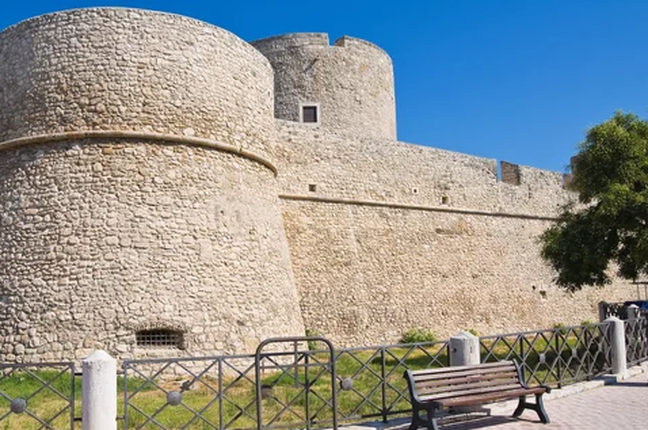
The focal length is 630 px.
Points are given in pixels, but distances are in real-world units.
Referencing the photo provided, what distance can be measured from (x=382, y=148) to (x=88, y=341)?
1100 cm

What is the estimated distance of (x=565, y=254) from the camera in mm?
15435

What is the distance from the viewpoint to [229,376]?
460 inches

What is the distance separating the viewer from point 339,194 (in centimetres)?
1743

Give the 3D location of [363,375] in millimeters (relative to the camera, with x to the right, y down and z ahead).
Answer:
(691, 2770, 10823)

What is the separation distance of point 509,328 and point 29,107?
52.3ft

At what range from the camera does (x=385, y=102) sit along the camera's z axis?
22.3 meters

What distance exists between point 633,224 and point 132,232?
38.0 ft

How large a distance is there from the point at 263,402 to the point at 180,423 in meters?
1.39

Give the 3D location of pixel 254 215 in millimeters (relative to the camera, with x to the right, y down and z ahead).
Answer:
(-1436, 1, 12829)

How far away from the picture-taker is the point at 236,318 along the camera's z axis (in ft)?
38.0

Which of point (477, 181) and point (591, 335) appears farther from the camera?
point (477, 181)

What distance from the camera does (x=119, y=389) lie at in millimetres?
9564

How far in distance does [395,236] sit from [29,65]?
1076cm

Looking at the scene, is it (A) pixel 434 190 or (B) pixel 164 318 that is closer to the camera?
(B) pixel 164 318

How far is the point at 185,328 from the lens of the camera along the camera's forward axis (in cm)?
1088

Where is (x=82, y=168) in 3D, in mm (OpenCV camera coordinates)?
(-4386, -836, 11232)

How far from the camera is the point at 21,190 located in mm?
11304

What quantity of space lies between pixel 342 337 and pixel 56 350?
7.98 m

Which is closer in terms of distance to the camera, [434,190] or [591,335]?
[591,335]

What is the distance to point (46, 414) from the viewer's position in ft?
26.4

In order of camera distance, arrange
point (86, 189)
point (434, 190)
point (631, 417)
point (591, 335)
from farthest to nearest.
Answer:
point (434, 190) → point (86, 189) → point (591, 335) → point (631, 417)

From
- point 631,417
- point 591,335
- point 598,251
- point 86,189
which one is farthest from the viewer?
point 598,251
